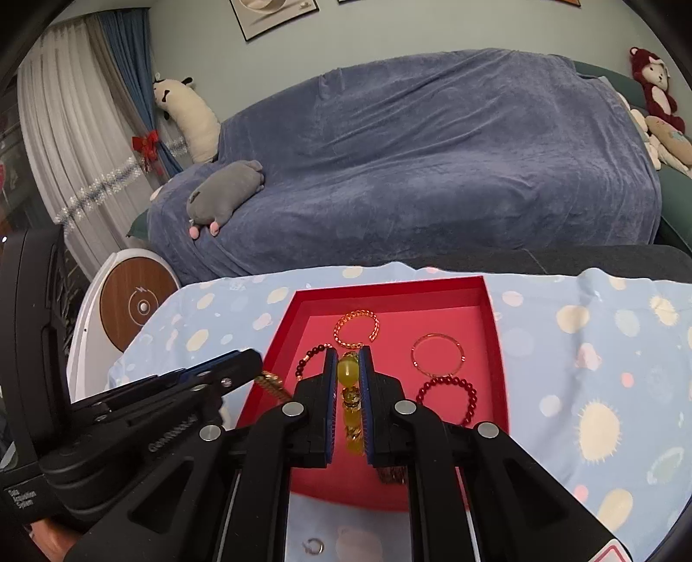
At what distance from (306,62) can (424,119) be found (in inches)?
31.81

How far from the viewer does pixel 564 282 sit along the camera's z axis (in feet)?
0.92

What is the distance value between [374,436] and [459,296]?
0.27m

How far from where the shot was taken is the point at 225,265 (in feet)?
3.34

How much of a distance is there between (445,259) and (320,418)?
0.38 meters

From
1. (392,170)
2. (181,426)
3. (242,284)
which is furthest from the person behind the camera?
(392,170)

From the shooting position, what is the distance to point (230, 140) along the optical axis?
1.32 meters

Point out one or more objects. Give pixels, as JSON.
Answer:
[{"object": "yellow bead bracelet", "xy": [348, 376]}]

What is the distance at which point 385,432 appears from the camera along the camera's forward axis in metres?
0.07

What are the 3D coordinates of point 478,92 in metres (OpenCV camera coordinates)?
(0.568, -0.858, 0.817)

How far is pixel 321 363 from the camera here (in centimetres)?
31.5

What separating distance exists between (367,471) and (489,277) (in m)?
0.29

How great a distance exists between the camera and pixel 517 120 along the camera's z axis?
0.76 m

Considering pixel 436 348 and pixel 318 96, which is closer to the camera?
pixel 436 348

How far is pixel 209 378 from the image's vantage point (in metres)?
0.12

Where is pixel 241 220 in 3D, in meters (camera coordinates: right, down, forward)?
(-0.425, -0.285, 0.997)

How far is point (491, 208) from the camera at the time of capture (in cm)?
68.7

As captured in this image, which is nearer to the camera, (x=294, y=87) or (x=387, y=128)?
(x=387, y=128)
